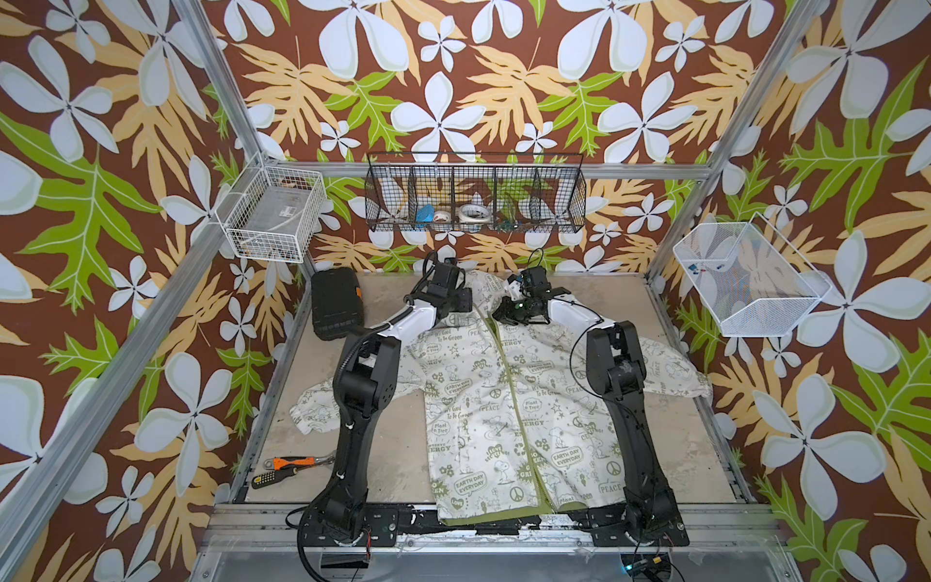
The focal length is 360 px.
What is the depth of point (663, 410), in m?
0.93
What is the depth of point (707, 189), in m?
0.99
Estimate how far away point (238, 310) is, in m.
0.88
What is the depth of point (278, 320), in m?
1.07
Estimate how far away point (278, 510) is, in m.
0.79
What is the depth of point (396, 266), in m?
1.26
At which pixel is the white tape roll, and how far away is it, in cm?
(468, 213), 100.3 cm
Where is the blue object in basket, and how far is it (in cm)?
(425, 214), 95.2 cm
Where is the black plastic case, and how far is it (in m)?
(336, 293), 1.106 m
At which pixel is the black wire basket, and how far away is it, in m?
(481, 192), 1.003 m
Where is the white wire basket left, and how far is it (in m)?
(272, 211), 0.873 m
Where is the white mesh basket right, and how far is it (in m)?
(734, 266), 0.892 m
